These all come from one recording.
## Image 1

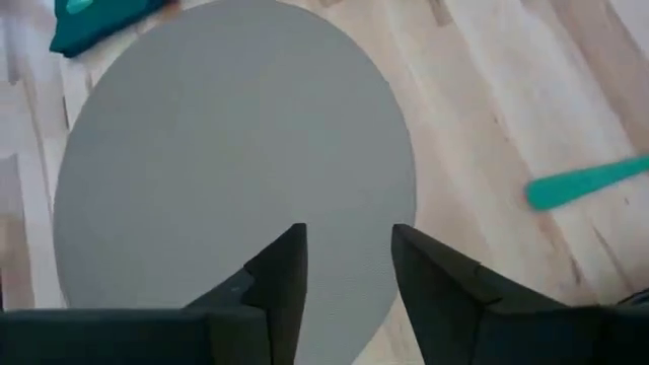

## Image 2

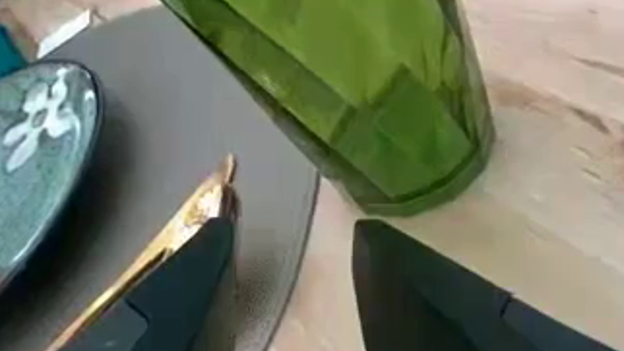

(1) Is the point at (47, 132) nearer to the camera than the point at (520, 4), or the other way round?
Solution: point at (520, 4)
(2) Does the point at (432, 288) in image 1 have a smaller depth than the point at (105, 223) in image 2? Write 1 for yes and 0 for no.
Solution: 1
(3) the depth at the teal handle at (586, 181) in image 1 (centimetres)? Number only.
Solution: 20.9
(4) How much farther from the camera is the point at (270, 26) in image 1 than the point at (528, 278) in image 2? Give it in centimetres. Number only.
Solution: 9.9
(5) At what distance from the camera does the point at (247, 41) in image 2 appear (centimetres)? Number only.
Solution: 15.8
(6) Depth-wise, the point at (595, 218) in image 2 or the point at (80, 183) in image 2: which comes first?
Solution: point at (595, 218) in image 2
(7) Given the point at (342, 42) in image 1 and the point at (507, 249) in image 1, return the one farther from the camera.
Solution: point at (342, 42) in image 1
